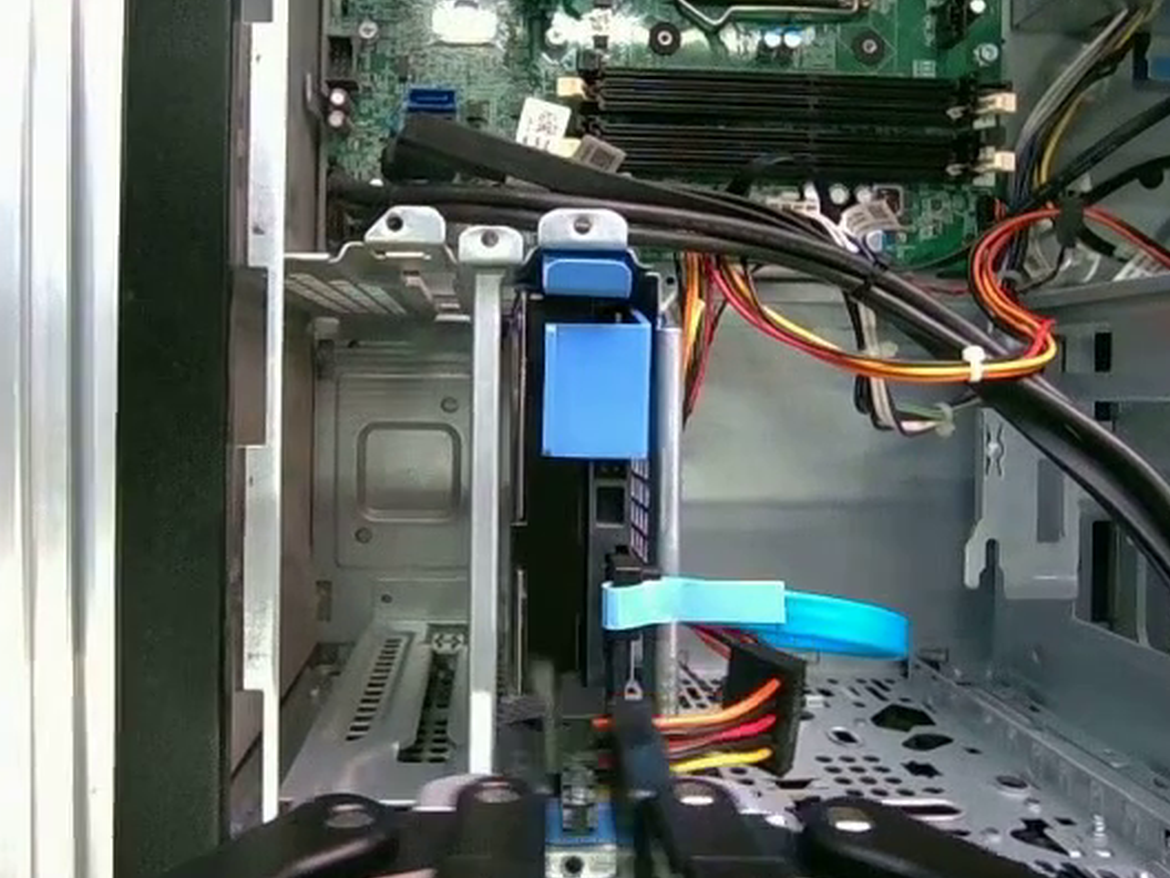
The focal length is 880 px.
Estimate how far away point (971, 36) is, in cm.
31.8
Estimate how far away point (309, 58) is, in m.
0.289
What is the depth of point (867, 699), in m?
0.300
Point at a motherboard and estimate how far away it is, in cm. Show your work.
Pixel: (701, 12)
Opposite edges: (329, 55), (1002, 55)
Apparent size = 1002 - 329 = 673 px
Physical size ≈ 24.2 cm
Distance = focal length × physical size / apparent size = 880 × 24.2 / 673 = 31.6 cm
